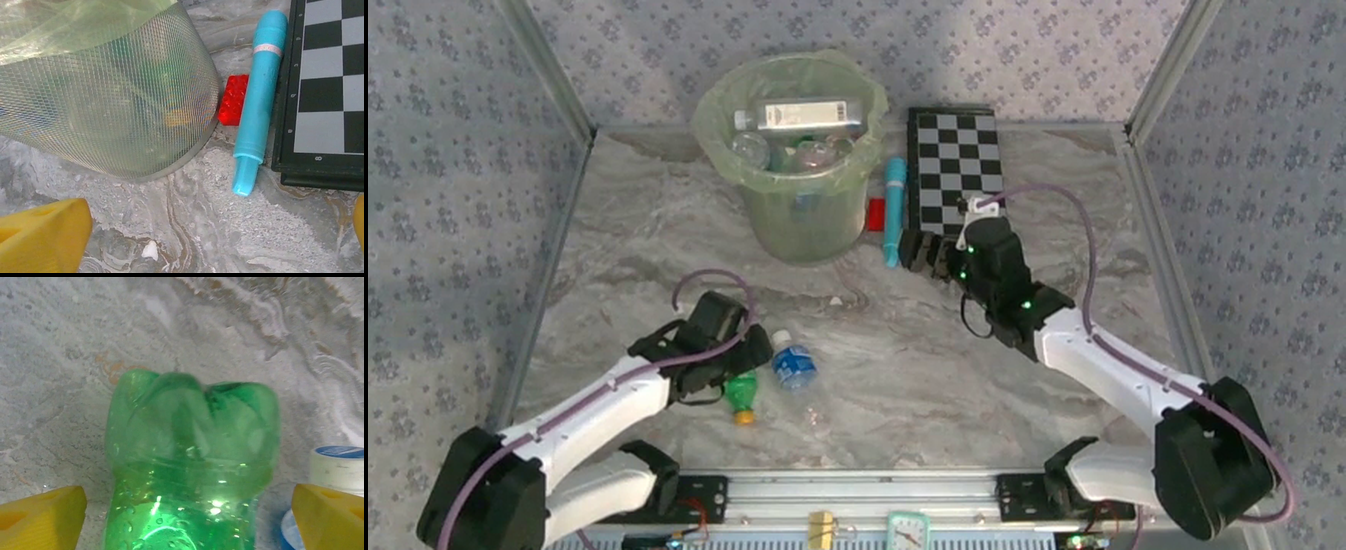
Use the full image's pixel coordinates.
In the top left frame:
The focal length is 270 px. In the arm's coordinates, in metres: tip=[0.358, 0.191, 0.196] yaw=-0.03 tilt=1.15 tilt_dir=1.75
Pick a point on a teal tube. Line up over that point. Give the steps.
Teal tube: pixel (260, 95)
Where the gripper would land: (310, 269)
Gap right in the picture ~ -0.013 m
Gap up in the picture ~ 0.163 m
Picture right, in the arm's axes = (cos(yaw), sin(yaw)) = (cos(-0.03), sin(-0.03)) = (1.000, -0.030)
Picture up, in the arm's axes = (-sin(yaw), cos(yaw)) = (0.030, 1.000)
Move = gap right * picture right + gap up * picture up = -0.013 * (1.000, -0.030) + 0.163 * (0.030, 1.000) = (-0.008, 0.163) m
New position = tip + move = (0.358, 0.191) + (-0.008, 0.163) = (0.350, 0.354) m
Length of the move = sqrt((-0.008)**2 + 0.163**2) = 0.163 m
Lined up before moving (within 0.02 m)? 0.163 >= 0.02, so no
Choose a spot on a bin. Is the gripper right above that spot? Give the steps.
Bin: pixel (102, 102)
Where the gripper would land: (310, 269)
Gap right in the picture ~ -0.114 m
Gap up in the picture ~ 0.108 m
Picture right, in the arm's axes = (cos(yaw), sin(yaw)) = (cos(-0.03), sin(-0.03)) = (1.000, -0.030)
Picture up, in the arm's axes = (-sin(yaw), cos(yaw)) = (0.030, 1.000)
Move = gap right * picture right + gap up * picture up = -0.114 * (1.000, -0.030) + 0.108 * (0.030, 1.000) = (-0.111, 0.111) m
New position = tip + move = (0.358, 0.191) + (-0.111, 0.111) = (0.247, 0.302) m
Length of the move = sqrt((-0.111)**2 + 0.111**2) = 0.157 m
Lined up (within 0.02 m)? 0.157 >= 0.02, so no
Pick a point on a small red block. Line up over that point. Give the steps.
Small red block: pixel (234, 100)
Where the gripper would land: (310, 269)
Gap right in the picture ~ -0.046 m
Gap up in the picture ~ 0.177 m
Picture right, in the arm's axes = (cos(yaw), sin(yaw)) = (cos(-0.03), sin(-0.03)) = (1.000, -0.030)
Picture up, in the arm's axes = (-sin(yaw), cos(yaw)) = (0.030, 1.000)
Move = gap right * picture right + gap up * picture up = -0.046 * (1.000, -0.030) + 0.177 * (0.030, 1.000) = (-0.041, 0.178) m
New position = tip + move = (0.358, 0.191) + (-0.041, 0.178) = (0.317, 0.369) m
Length of the move = sqrt((-0.041)**2 + 0.178**2) = 0.183 m
Lined up before moving (within 0.02 m)? 0.183 >= 0.02, so no
